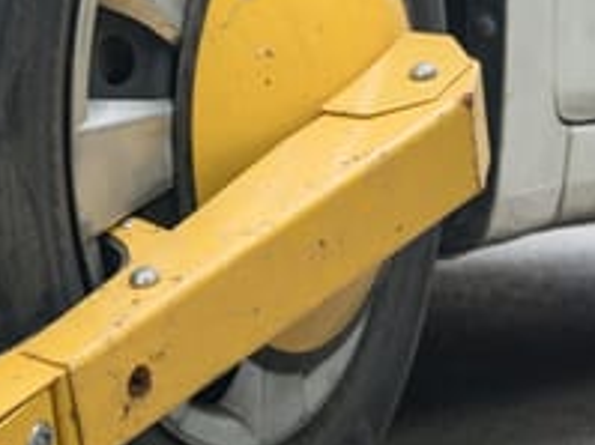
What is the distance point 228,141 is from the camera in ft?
5.87

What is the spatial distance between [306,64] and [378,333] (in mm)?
265

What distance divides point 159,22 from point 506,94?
547 mm

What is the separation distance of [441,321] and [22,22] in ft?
7.38

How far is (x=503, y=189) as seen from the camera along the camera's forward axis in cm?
221

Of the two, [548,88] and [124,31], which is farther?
[548,88]

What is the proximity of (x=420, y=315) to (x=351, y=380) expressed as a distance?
0.47 ft

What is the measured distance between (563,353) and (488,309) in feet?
1.89

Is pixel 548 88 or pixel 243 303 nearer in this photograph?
pixel 243 303

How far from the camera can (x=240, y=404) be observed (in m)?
1.82

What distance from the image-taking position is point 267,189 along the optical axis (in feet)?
5.74

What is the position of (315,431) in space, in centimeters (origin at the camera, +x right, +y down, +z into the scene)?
(1, 16, 191)

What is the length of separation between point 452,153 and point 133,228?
26 centimetres

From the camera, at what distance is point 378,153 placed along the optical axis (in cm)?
179

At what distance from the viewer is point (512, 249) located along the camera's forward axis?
5.06 meters

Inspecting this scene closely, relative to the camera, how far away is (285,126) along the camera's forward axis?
1.82 m

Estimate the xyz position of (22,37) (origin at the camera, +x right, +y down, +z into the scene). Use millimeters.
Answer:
(-181, -122, 1601)

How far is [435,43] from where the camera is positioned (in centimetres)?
191

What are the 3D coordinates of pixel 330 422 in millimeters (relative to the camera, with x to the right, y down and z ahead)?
(25, 156, 1927)

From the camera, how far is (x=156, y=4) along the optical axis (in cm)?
173
